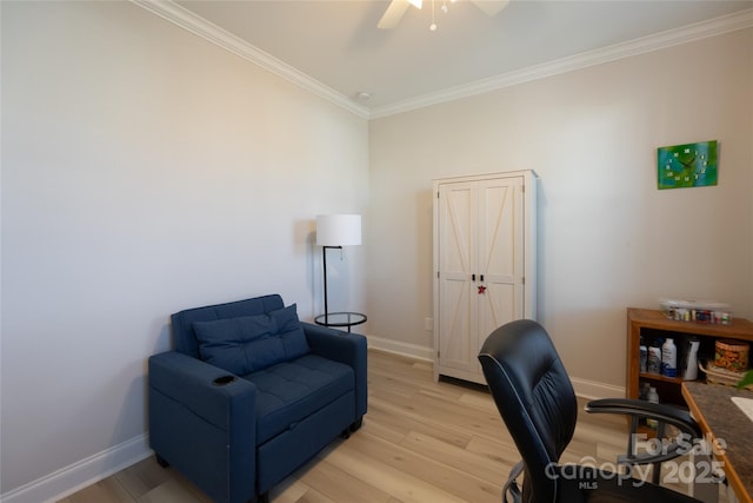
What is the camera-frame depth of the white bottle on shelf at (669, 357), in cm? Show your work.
Edge pixels: (668, 337), (669, 377)
True size parallel to the image plane ~ 26.4 cm
Size in the image = sqrt((669 - 668)**2 + (377 - 337)**2) = 40 px
Focal length ~ 320 px
Depth = focal length * true size / size in the image = 320 * 26.4 / 40 = 211.2 cm
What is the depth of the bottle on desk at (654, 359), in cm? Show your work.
Edge pixels: (654, 344), (653, 374)
True size parallel to the image plane ~ 20.2 cm
Size in the image = sqrt((654 - 653)**2 + (374 - 344)**2) = 30 px
Depth = focal length * true size / size in the image = 320 * 20.2 / 30 = 215.5 cm
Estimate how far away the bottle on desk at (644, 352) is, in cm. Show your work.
Edge pixels: (643, 336), (643, 372)
True size parallel to the image plane ~ 24.9 cm
Size in the image = 372 - 336 = 36 px
Depth = focal length * true size / size in the image = 320 * 24.9 / 36 = 221.3 cm
